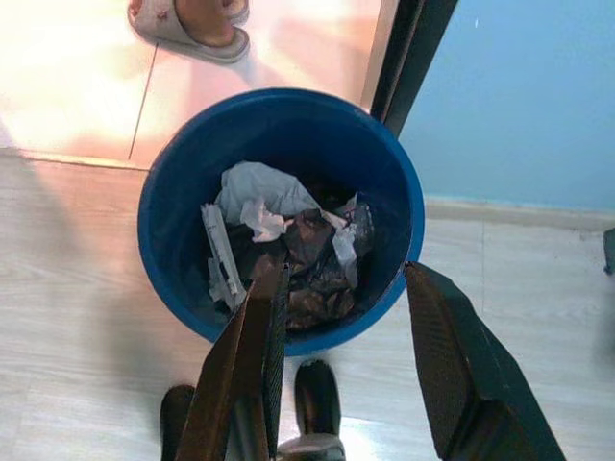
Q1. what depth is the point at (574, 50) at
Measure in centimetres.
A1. 29.8

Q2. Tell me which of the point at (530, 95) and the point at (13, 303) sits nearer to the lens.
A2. point at (530, 95)

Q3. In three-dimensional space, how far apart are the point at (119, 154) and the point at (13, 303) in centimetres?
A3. 29.9

